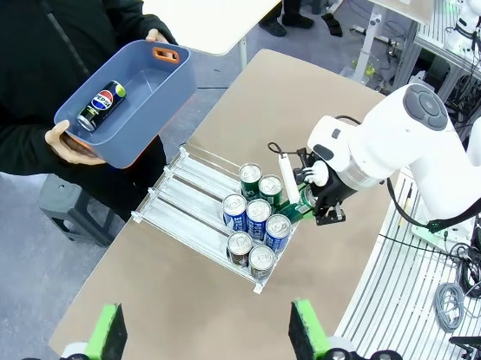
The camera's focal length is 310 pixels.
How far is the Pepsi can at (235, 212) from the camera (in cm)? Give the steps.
True size ≈ 4.5 cm
Endpoints: (223, 212), (245, 212)
Size in the image = 245 - 223 = 22 px
Depth = focal length · true size / size in the image = 310 · 4.5 / 22 = 63.4 cm
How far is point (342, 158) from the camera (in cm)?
41.4
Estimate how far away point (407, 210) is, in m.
0.874
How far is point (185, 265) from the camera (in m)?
0.754
